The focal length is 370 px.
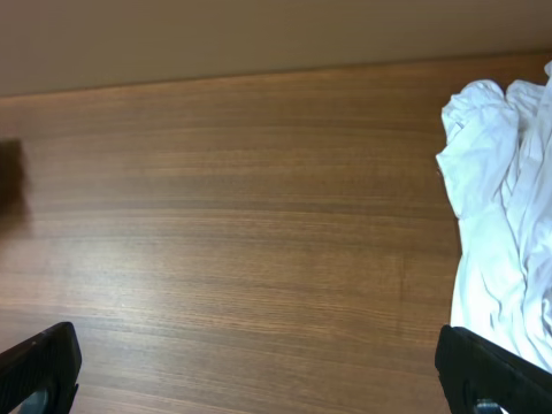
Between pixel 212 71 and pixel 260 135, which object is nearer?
pixel 260 135

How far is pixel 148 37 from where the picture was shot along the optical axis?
1.748 feet

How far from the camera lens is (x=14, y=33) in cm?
54.4

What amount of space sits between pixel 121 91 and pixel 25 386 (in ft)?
2.118

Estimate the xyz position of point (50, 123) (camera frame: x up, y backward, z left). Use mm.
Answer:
(146, -636, 395)

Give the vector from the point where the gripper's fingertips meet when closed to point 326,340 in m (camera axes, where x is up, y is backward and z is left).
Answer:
(-0.113, -0.318, -0.058)

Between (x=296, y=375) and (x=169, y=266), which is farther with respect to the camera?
(x=169, y=266)

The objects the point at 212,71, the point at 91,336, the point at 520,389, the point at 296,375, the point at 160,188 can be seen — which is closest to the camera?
the point at 520,389

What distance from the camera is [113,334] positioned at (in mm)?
461

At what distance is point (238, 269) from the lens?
1.525ft

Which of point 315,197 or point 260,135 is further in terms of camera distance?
point 260,135

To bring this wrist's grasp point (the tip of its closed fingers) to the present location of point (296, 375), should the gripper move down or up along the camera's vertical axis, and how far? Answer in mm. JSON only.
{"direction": "down", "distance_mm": 148}

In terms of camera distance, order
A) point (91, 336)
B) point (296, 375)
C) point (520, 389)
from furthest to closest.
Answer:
point (91, 336) → point (296, 375) → point (520, 389)

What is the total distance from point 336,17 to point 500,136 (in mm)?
251

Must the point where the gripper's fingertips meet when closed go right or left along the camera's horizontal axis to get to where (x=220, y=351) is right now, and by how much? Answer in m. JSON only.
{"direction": "left", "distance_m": 0.062}

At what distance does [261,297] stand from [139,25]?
16.09 inches

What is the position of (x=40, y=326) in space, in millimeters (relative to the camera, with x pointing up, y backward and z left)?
(-158, -484, 313)

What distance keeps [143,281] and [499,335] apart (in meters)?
0.411

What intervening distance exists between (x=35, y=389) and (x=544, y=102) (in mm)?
566

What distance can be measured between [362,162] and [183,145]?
10.41 inches

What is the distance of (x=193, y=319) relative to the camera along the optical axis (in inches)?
17.71

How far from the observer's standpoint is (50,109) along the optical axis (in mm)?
649

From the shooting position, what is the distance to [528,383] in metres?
0.066

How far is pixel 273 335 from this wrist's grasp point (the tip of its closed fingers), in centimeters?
34.9

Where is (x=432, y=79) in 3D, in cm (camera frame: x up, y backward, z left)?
(17.7, -52.3, -21.9)

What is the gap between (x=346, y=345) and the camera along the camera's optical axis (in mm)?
407

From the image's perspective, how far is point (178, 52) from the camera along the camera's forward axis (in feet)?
1.832
